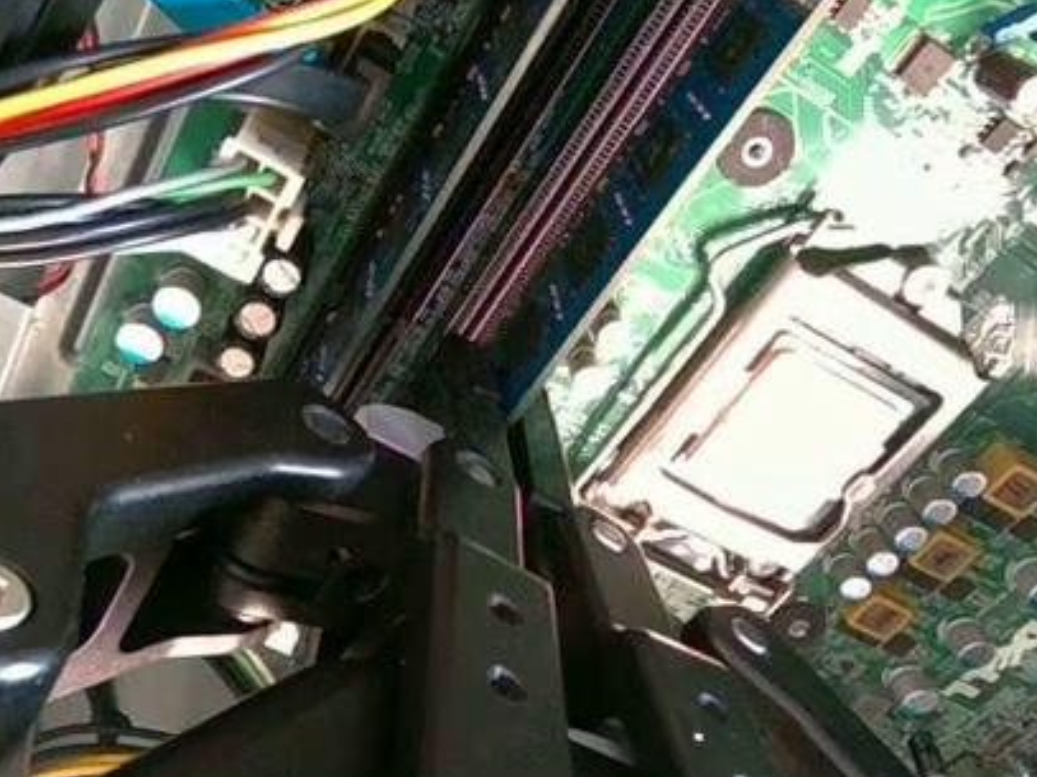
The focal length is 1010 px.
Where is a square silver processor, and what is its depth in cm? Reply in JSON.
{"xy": [826, 388], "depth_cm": 17.6}
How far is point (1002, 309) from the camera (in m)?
0.17
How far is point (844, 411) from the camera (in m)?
0.18
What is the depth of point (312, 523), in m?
0.11
